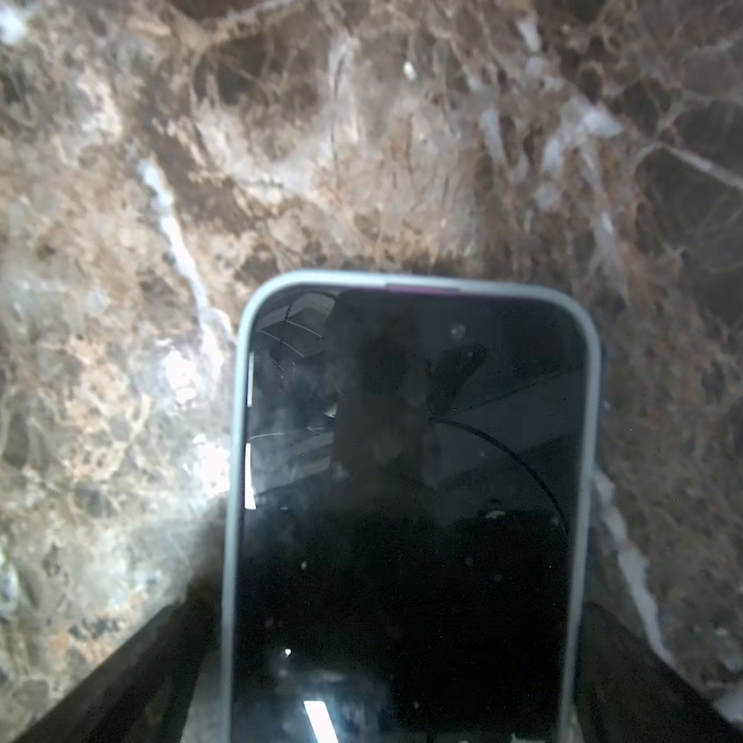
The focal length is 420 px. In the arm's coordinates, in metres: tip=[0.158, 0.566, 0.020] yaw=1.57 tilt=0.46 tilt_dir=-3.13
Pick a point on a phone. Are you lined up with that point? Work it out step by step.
Phone: at (418, 391)
Going straight down, the gripper lands at: (379, 619)
Error right in the picture ≈ 0.008 m
Error up in the picture ≈ 0.049 m
Picture right, in the arm's axes = (cos(yaw), sin(yaw)) = (cos(1.57), sin(1.57)) = (0.001, 1.000)
Picture up, in the arm's axes = (-sin(yaw), cos(yaw)) = (-1.000, 0.001)
Move = error right × picture right + error up × picture up = 0.008 × (0.001, 1.000) + 0.049 × (-1.000, 0.001) = (-0.049, 0.008) m
New position = tip + move = (0.158, 0.566) + (-0.049, 0.008) = (0.109, 0.574) m
Length of the move = √((-0.049)² + 0.008²) = 0.050 m
Lined up (within 0.02 m)? 0.050 ≥ 0.02, so no
